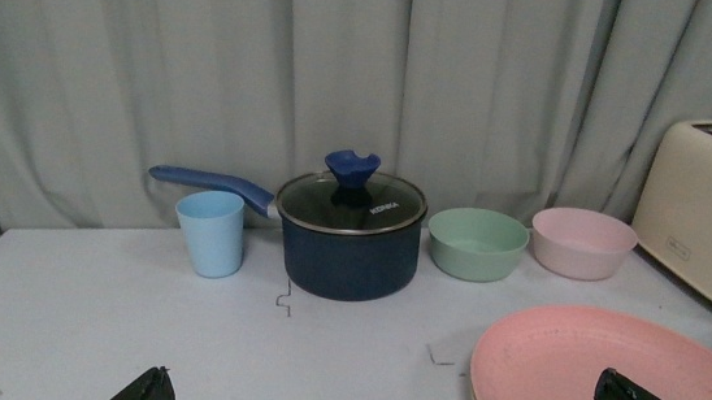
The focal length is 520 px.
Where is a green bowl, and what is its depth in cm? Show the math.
Pixel: (489, 233)
Edge pixels: (432, 244), (526, 244)
Size in the image = 526 − 432 = 94 px
Physical size ≈ 11.2 cm
Distance from the camera = focal length × physical size ÷ size in the image = 520 × 11.2 ÷ 94 = 62.0 cm
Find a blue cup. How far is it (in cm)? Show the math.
Pixel: (209, 213)
Edge pixels: (209, 191), (209, 277)
Size in the image = 277 − 191 = 86 px
Physical size ≈ 10.1 cm
Distance from the camera = focal length × physical size ÷ size in the image = 520 × 10.1 ÷ 86 = 61.1 cm
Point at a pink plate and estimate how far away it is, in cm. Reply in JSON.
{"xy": [541, 359], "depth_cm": 46.9}
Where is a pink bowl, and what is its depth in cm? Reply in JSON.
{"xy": [576, 256], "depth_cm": 59.4}
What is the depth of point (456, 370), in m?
0.48
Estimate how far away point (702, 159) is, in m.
0.56
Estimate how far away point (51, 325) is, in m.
0.54
